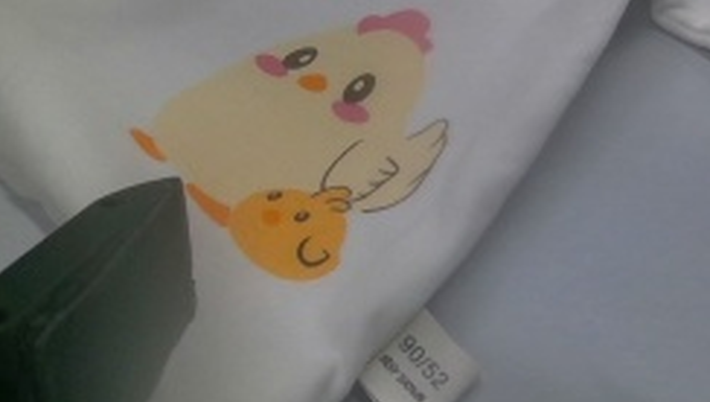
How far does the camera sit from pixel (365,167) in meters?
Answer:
0.186m
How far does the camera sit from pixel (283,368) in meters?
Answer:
0.140m
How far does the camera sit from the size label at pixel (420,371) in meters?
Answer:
0.141m
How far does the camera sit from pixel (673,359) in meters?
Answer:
0.134m
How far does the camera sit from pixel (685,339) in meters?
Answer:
0.137m
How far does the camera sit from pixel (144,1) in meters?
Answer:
0.278m
